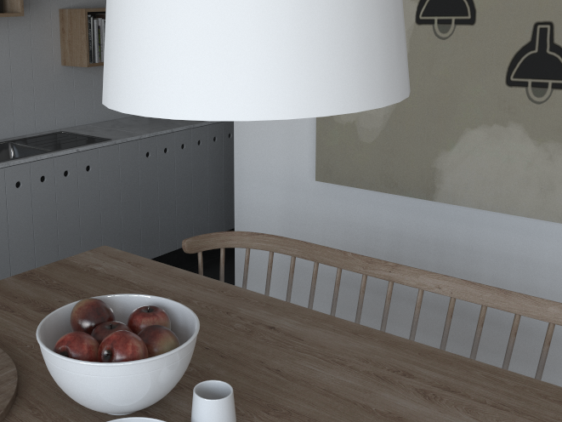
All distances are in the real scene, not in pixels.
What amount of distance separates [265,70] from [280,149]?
233 centimetres

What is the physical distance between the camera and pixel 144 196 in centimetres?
441

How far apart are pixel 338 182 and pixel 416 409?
5.11 ft

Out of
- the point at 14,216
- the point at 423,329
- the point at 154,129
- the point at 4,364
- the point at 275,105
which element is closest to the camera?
the point at 275,105

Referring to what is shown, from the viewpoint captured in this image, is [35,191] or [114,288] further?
[35,191]

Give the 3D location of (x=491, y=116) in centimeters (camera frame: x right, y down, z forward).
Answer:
(70, -32, 261)

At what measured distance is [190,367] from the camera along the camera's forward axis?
166cm

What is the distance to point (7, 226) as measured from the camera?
11.9 ft

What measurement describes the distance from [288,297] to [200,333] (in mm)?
533

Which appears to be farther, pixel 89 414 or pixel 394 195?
pixel 394 195

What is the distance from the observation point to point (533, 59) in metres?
2.48

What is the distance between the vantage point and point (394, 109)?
110 inches

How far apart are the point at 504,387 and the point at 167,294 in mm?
856

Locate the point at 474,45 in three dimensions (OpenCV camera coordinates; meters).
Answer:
(0.64, -0.56, 2.58)

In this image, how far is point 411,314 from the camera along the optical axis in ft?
9.95

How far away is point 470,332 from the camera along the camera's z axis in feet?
9.54

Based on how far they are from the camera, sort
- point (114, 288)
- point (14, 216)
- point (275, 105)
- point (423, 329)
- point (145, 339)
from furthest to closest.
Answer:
1. point (14, 216)
2. point (423, 329)
3. point (114, 288)
4. point (145, 339)
5. point (275, 105)

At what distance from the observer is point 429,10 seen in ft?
8.65

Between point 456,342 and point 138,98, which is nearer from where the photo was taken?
point 138,98

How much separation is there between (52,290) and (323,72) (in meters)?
1.37

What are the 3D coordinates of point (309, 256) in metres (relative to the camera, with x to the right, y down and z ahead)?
(0.08, 0.13, 2.28)

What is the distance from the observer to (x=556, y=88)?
2.47 metres

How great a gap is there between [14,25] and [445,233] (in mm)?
2689
